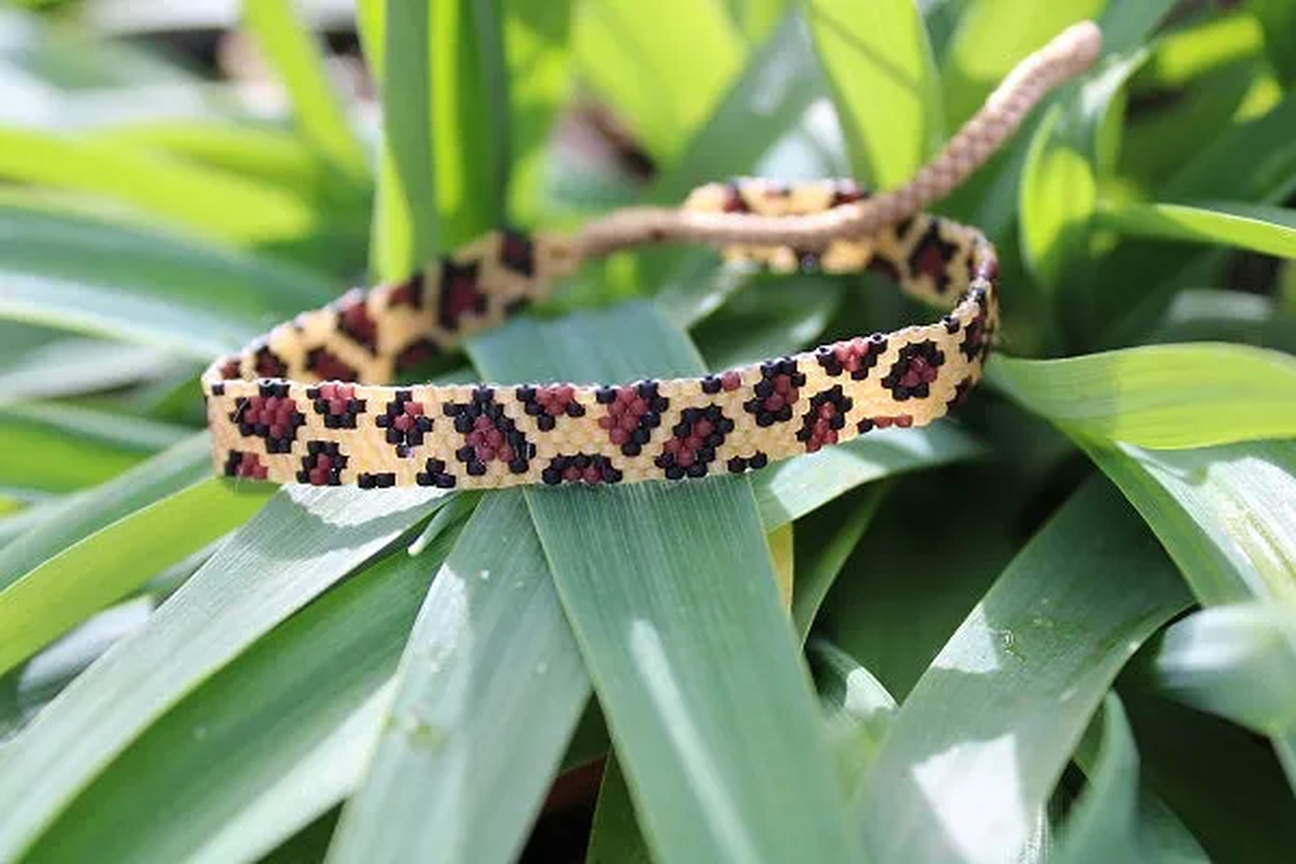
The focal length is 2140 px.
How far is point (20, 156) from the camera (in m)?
0.216
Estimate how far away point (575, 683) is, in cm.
14.5
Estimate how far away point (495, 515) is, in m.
0.160
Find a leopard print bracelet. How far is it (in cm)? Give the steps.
Position in the image: (644, 420)
Endpoints: (217, 446), (994, 258)
Span in pixels = sqrt((994 - 217)^2 + (446 - 258)^2) = 799 px
Physical span ≈ 6.3 cm
Distance from the camera = focal length * physical span / span in pixels = 2140 * 6.3 / 799 = 16.9 cm
